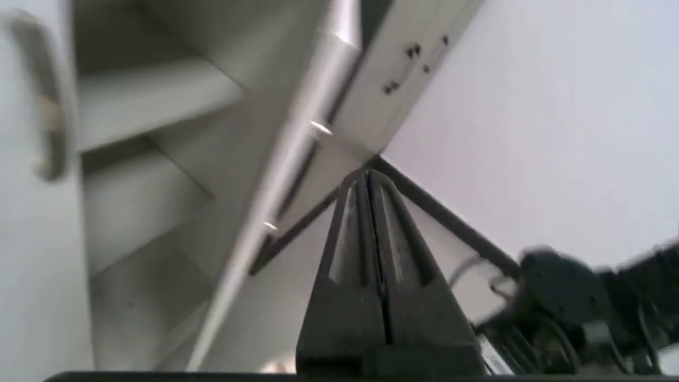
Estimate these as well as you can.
Question: how about the point at <608, 56>, is it farther than 120 cm from the camera
Answer: Nope.

Question: From the camera, how far is the point at <658, 47>? Roughly is fine.
Answer: The estimated depth of the point at <658, 47> from the camera is 68 cm.

Question: What's the camera's distance to the point at <629, 86>? Roughly is fine.
Answer: The point at <629, 86> appears at a camera distance of 71 cm.

Question: What distance separates the point at <608, 56> from the point at <609, 76>? Roughly is fine.
Answer: The direct distance between the point at <608, 56> and the point at <609, 76> works out to 4 cm.

Question: please estimate depth for the point at <574, 72>
Roughly is fine.
Answer: The point at <574, 72> has a depth from the camera of 75 cm.

Question: What's the range from the camera to the point at <609, 76>? Roughly is fine.
Answer: Seen from the camera, the point at <609, 76> lies at a depth of 72 cm.

Question: What depth would a depth sensor at the camera report for the point at <558, 149>? Roughly is fine.
Answer: The point at <558, 149> sits 81 cm from the camera.

